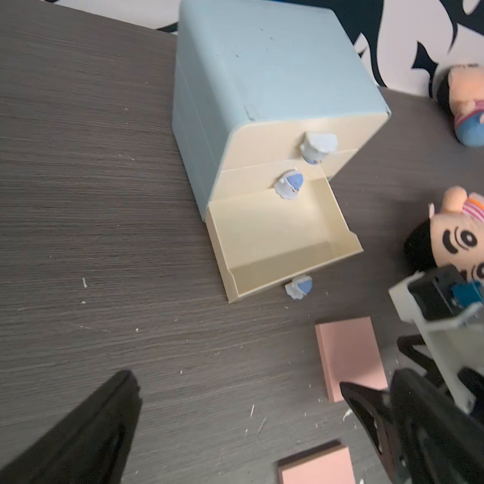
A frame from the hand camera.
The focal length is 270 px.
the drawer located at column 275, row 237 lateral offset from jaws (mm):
21 right
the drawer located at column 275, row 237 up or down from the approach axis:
down
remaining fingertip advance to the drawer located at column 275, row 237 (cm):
24
